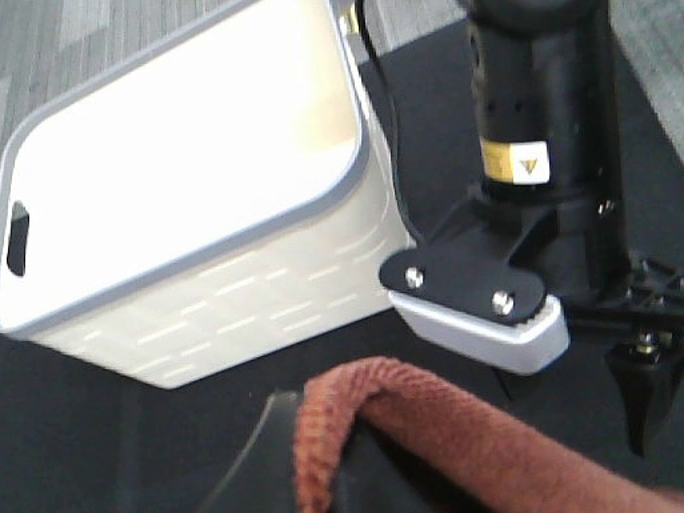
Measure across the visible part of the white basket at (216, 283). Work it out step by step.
Real size ~ 31.7 cm
Edge pixels: (122, 63), (235, 364)
Apparent size = sqrt((235 - 122)**2 + (364 - 63)**2) = 322 px
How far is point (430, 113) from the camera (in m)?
0.711
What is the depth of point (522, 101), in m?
0.286
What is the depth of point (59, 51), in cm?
264.1
